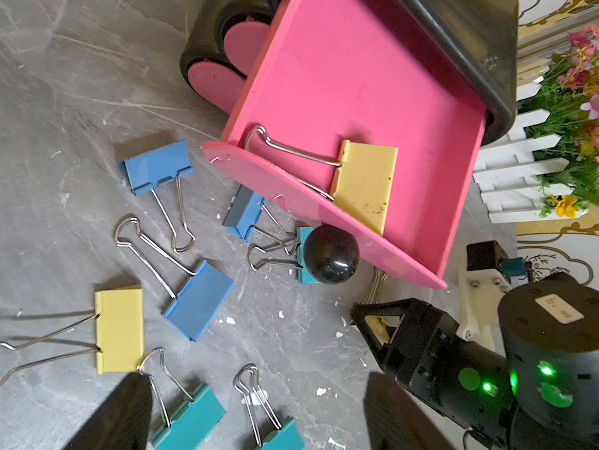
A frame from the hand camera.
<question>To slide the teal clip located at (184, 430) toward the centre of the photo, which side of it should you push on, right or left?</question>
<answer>left</answer>
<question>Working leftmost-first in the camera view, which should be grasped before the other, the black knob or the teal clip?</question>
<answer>the teal clip</answer>
